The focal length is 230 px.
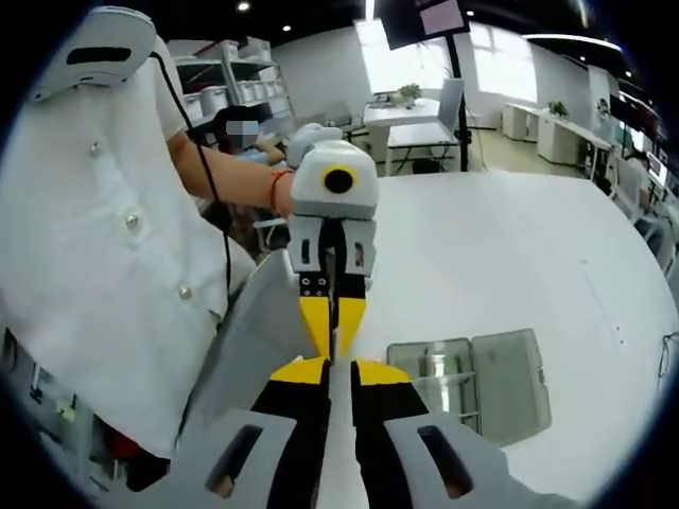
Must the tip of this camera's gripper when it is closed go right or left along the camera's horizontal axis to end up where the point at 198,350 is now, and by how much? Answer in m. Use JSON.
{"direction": "left", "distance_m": 0.151}

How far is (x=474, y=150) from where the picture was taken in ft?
8.707

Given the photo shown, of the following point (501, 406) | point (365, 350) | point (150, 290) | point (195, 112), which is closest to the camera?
point (150, 290)

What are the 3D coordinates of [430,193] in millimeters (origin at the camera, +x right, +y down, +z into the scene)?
(270, -198, 615)

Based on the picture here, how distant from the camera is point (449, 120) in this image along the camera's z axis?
68.5 cm

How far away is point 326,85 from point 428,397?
428.0cm

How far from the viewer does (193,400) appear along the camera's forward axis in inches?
6.66

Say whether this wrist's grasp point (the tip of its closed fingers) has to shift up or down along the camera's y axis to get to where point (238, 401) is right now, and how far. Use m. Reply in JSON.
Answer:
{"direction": "down", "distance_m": 0.115}

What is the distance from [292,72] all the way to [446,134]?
3.529 m

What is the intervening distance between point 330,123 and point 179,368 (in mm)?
3942

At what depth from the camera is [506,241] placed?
0.410 metres

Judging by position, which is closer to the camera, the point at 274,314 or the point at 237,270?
the point at 237,270

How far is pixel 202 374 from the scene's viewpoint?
19.5 cm

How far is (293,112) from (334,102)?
0.767 m

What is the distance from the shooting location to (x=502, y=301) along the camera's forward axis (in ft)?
1.044

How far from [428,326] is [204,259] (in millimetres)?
332

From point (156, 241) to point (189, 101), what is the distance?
1786 mm

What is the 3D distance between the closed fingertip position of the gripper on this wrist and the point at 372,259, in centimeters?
9.4

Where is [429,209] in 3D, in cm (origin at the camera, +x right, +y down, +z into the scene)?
(23.8, -13.4, 55.9)

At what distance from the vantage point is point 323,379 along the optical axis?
0.276ft

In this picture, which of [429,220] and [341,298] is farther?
[429,220]

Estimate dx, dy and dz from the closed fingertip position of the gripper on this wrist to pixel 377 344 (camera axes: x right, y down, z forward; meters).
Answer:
(0.054, 0.072, 0.208)

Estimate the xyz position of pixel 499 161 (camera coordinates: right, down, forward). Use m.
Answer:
(2.159, -1.329, 2.270)

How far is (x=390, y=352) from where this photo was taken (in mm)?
278

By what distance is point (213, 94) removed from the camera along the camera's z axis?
1.257m

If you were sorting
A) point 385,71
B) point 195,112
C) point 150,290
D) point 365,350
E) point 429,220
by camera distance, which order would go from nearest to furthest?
1. point 150,290
2. point 365,350
3. point 429,220
4. point 195,112
5. point 385,71
